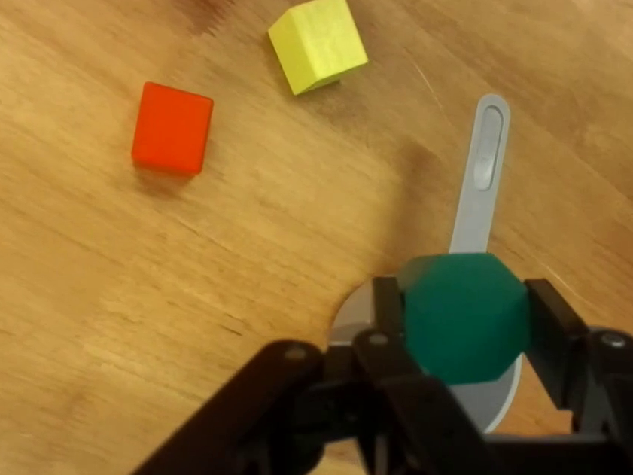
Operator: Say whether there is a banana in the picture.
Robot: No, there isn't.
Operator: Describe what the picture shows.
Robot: A black robotic gripper holds a green object above a grey utensil on a wooden surface, with a red block and a yellow block nearby.
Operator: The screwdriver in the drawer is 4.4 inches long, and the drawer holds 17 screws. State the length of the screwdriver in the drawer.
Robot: 4.4 inches
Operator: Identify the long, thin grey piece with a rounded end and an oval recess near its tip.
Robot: It is the handle of a grey utensil that looks like a scoop or spoon.
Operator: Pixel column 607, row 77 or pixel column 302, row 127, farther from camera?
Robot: pixel column 607, row 77
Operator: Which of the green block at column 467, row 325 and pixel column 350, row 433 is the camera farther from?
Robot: the green block at column 467, row 325
